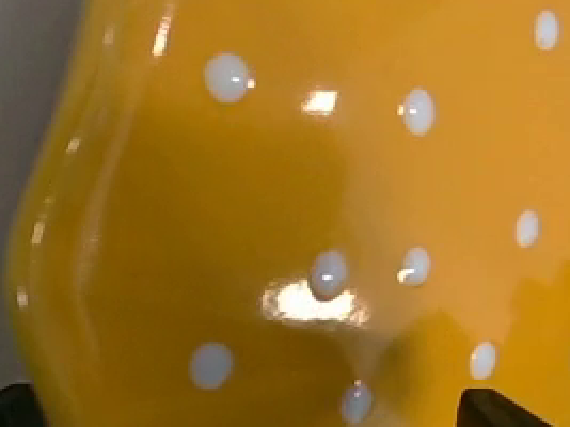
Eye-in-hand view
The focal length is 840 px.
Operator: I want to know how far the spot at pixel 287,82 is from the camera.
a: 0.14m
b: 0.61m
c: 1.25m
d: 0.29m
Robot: a
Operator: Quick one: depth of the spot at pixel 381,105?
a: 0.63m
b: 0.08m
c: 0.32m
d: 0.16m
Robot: d
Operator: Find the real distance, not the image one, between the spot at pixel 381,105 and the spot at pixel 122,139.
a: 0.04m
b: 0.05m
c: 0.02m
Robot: b
